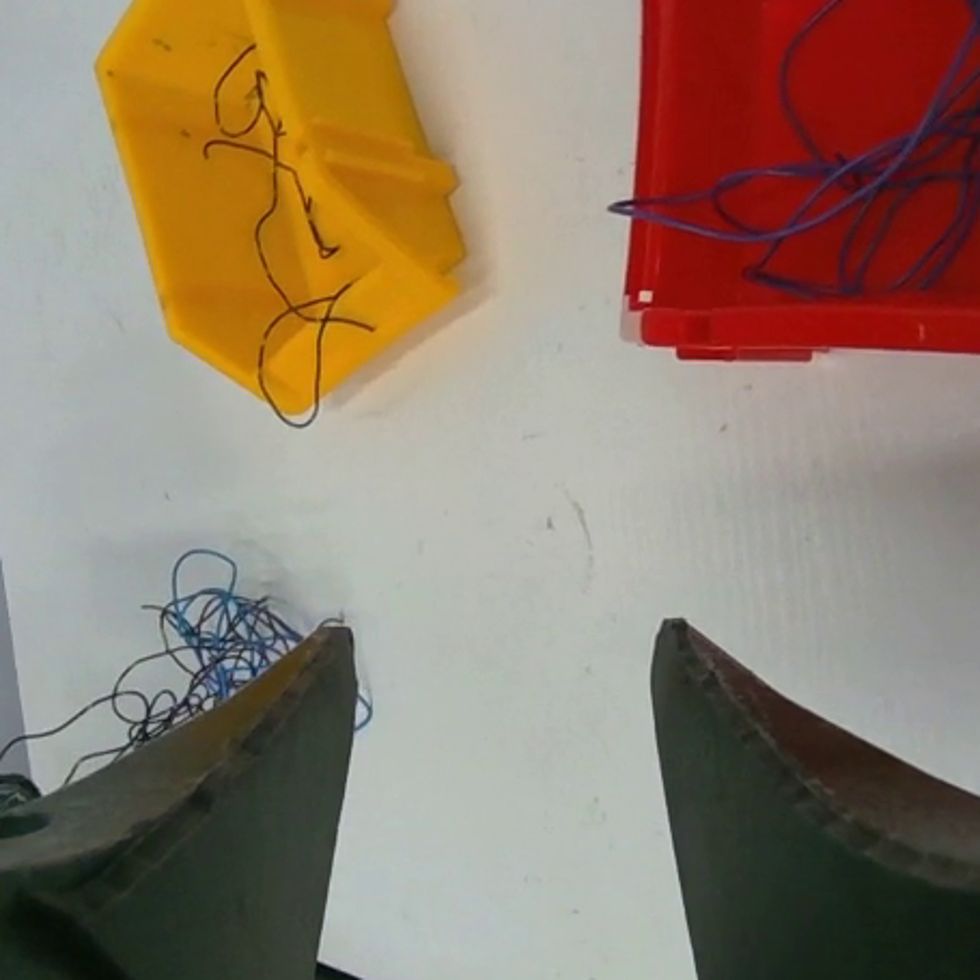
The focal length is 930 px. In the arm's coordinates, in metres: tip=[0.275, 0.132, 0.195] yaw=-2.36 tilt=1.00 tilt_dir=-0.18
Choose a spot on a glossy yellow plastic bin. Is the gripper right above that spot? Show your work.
Glossy yellow plastic bin: pixel (278, 70)
Going straight down, the gripper lands at: (910, 530)
Error right in the picture ≈ -0.200 m
Error up in the picture ≈ 0.160 m
Picture right, in the arm's axes = (cos(yaw), sin(yaw)) = (cos(-2.36), sin(-2.36)) = (-0.710, -0.704)
Picture up, in the arm's axes = (-sin(yaw), cos(yaw)) = (0.704, -0.710)
Move = error right × picture right + error up × picture up = -0.200 × (-0.710, -0.704) + 0.160 × (0.704, -0.710) = (0.255, 0.027) m
New position = tip + move = (0.275, 0.132) + (0.255, 0.027) = (0.530, 0.159) m
Length of the move = √(0.255² + 0.027²) = 0.256 m
Lined up (within 0.02 m)? 0.256 ≥ 0.02, so no
